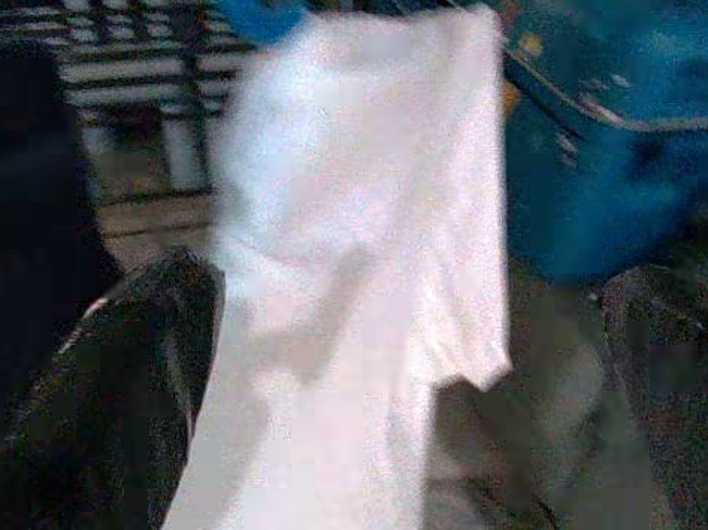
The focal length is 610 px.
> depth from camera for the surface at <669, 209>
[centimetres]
56.0 cm
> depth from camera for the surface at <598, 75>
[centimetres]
48.3 cm
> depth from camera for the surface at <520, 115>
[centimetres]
58.2 cm
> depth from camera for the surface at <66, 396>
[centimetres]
6.5 cm
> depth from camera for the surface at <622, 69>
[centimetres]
46.5 cm
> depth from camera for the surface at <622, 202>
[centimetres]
54.2 cm
